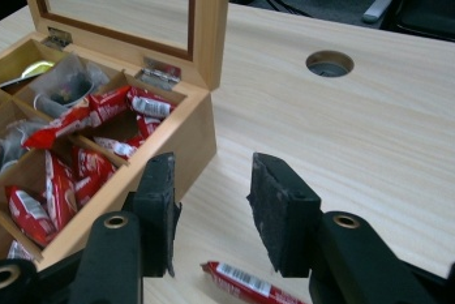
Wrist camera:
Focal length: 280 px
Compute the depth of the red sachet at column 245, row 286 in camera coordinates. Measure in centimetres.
17.2 centimetres
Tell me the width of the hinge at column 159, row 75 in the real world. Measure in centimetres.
1.9 centimetres
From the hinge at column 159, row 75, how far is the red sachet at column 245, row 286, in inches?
6.5 inches
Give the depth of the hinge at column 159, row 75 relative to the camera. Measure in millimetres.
226 millimetres
